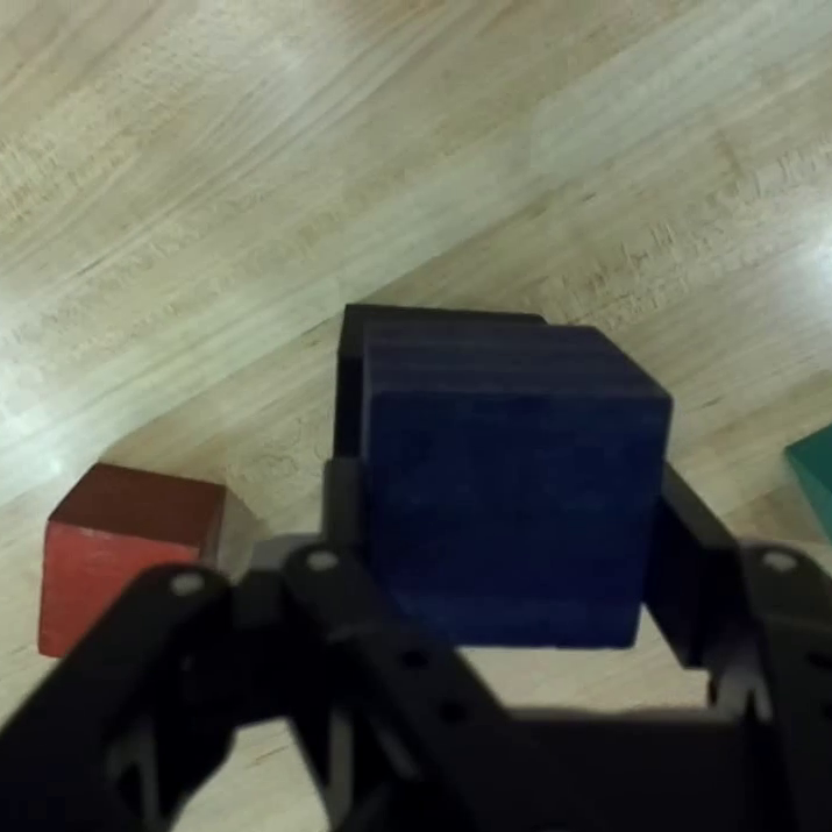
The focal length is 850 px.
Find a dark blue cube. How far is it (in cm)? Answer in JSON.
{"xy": [517, 414], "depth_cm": 14.5}
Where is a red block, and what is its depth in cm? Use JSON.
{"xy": [135, 519], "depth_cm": 27.9}
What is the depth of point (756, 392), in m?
0.29
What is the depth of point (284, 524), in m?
0.32
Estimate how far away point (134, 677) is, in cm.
9.6
